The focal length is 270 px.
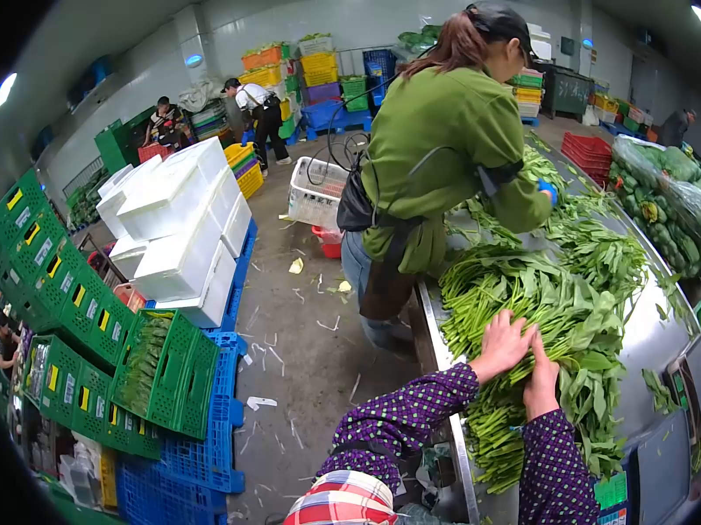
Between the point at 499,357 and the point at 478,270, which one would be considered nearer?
the point at 499,357

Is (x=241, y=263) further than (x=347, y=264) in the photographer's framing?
Yes

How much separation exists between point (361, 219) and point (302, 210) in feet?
3.94

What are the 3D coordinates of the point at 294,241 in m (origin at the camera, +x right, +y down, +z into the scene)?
(-0.487, -0.182, 2.298)

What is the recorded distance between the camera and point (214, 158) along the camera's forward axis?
1753mm

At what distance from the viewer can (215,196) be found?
68.51 inches

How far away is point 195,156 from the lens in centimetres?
154.6

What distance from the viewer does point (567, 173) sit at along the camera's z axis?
120.7 centimetres

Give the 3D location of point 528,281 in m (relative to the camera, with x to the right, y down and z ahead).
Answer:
(0.391, 0.045, 0.502)

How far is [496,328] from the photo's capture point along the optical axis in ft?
1.42

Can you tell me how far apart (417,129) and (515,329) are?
42.2cm

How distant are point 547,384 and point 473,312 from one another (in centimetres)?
29.3

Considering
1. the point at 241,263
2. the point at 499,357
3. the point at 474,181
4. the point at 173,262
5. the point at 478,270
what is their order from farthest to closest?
the point at 241,263 > the point at 173,262 > the point at 478,270 > the point at 474,181 > the point at 499,357

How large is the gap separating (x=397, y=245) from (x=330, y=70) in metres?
4.93

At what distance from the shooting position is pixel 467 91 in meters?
0.39

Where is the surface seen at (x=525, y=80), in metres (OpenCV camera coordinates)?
(3.197, -3.437, 3.358)

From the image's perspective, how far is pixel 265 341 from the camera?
1652 millimetres

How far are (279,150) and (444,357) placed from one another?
365.4 cm

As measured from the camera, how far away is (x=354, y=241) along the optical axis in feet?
2.38

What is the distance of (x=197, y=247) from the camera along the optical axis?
150.4 centimetres

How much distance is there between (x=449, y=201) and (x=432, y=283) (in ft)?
0.94

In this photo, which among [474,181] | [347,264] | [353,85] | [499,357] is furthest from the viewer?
[353,85]

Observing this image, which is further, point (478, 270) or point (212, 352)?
point (212, 352)
